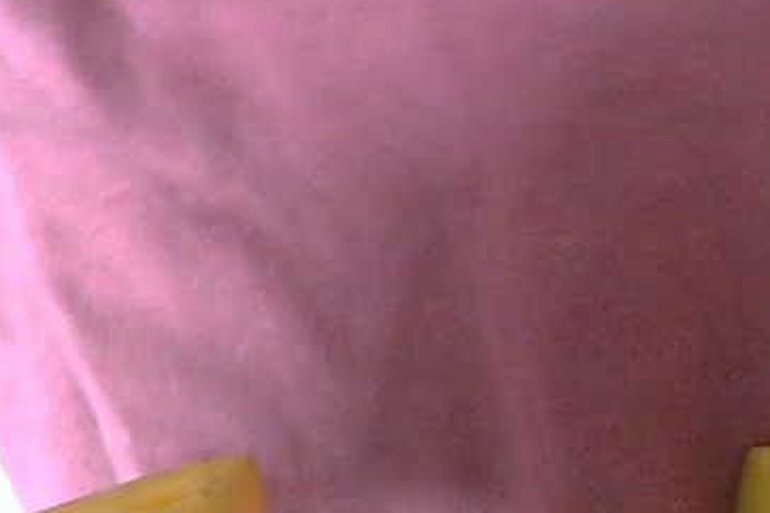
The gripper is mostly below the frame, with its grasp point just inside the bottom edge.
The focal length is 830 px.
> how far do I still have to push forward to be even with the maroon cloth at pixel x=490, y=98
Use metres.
About 0.020 m along the axis.
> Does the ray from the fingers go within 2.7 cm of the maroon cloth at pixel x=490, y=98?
No.
